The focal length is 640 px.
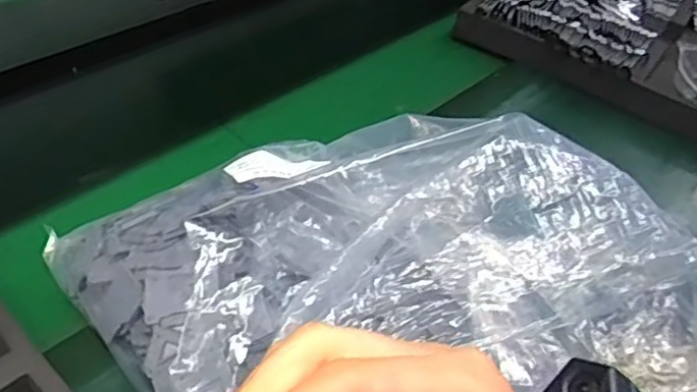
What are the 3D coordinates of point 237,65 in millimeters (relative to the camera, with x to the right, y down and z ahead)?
(-151, -178, 864)

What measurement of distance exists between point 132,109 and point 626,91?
24.45 inches

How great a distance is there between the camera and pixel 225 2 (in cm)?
79.4

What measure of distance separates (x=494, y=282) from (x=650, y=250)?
0.081 meters

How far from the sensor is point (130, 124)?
34.62 inches

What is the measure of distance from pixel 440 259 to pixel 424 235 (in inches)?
0.59

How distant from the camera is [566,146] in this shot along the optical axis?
36.7 cm

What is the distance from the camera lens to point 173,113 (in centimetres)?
85.4

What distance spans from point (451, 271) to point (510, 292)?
2.9cm

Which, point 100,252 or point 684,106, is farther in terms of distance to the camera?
point 684,106

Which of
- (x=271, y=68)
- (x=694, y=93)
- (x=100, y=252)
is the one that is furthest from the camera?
(x=271, y=68)

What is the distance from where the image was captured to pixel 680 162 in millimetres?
700

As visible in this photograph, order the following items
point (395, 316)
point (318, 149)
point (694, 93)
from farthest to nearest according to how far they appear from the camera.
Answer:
1. point (694, 93)
2. point (318, 149)
3. point (395, 316)

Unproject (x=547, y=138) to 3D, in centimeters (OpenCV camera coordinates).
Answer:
(11.3, -3.3, 36.9)

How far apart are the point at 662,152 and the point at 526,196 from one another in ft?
1.458

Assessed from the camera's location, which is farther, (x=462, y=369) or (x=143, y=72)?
(x=143, y=72)

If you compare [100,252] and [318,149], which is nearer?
[100,252]

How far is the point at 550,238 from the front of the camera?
33.0 centimetres

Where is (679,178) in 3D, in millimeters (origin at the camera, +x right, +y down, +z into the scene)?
(348, -19, 689)

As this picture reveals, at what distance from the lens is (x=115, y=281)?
0.429 metres

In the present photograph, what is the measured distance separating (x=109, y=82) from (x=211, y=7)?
0.636 ft

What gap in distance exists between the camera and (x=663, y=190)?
2.231ft

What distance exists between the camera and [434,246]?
1.080 feet
